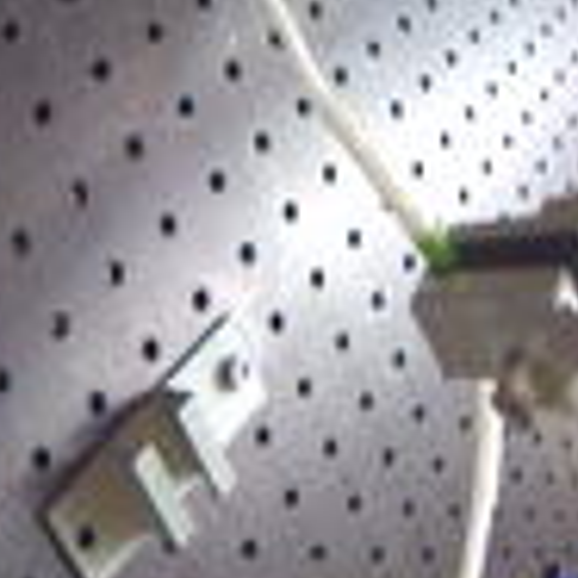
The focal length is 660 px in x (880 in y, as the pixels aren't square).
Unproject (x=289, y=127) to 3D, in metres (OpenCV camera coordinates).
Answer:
(0.000, -0.050, 0.269)

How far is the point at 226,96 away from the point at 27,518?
14.0 centimetres

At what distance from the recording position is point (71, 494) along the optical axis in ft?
0.688

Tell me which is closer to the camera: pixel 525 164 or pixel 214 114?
pixel 214 114

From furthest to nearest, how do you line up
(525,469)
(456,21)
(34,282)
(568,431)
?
1. (568,431)
2. (525,469)
3. (456,21)
4. (34,282)

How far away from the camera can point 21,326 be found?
0.674 feet

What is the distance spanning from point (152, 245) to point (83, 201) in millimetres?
28

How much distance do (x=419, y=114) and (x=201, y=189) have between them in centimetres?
12.4

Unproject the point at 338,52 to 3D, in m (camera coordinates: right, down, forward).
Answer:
(0.022, -0.079, 0.285)

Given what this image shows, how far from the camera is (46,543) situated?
208 millimetres

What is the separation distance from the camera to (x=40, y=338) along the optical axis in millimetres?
209

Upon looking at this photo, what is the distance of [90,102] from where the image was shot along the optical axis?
0.721 ft

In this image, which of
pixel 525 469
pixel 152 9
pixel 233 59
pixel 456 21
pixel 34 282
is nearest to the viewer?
pixel 34 282

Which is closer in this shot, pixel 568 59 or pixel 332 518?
pixel 332 518

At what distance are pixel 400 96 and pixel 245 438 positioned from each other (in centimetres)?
14.4

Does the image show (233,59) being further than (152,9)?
Yes

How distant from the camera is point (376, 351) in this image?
0.294 metres

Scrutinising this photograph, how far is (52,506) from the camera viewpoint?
206mm

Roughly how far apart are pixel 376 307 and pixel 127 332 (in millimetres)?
123

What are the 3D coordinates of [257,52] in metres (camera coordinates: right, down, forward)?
(-0.013, -0.072, 0.260)

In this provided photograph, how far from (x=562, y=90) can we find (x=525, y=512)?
0.204 metres

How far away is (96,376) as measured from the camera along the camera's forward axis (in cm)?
22.0

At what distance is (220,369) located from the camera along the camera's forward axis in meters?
0.244
